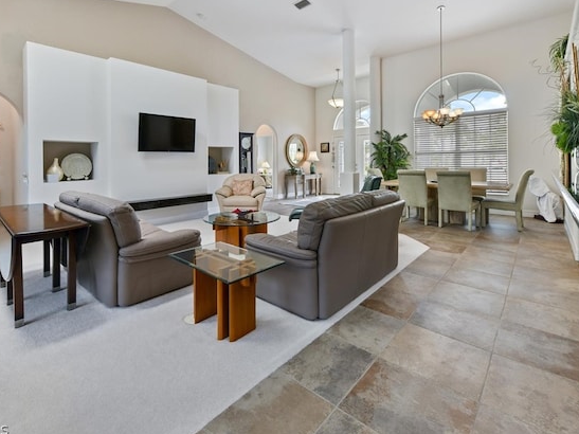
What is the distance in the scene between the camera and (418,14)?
6246 millimetres

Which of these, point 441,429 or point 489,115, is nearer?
point 441,429

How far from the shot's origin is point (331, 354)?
197cm

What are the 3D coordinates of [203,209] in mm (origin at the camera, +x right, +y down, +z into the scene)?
(-1900, -176, 6989)

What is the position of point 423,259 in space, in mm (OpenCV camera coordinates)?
(1589, 509, 3923)

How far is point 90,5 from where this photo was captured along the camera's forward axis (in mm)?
5360

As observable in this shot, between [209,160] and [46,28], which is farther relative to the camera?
[209,160]

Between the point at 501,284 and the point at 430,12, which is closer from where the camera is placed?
the point at 501,284

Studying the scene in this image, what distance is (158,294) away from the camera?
275 cm

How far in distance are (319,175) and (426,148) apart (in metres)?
3.65

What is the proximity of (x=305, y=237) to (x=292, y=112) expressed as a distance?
8.50 metres

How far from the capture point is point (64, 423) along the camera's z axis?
1379 millimetres

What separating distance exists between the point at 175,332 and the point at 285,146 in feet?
27.4

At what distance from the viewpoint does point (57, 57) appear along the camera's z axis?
4642mm

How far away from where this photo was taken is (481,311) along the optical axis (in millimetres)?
2590

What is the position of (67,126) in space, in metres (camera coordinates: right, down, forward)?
(-3.48, -1.42, 4.83)

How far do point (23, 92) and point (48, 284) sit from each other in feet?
11.8

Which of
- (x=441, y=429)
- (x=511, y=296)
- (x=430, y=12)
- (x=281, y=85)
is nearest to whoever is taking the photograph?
(x=441, y=429)

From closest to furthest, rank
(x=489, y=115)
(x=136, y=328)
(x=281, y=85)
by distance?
(x=136, y=328)
(x=489, y=115)
(x=281, y=85)

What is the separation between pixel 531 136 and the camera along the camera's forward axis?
22.3ft

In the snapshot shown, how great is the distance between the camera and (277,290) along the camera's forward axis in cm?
255

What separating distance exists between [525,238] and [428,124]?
4081 mm

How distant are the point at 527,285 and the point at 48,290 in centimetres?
443
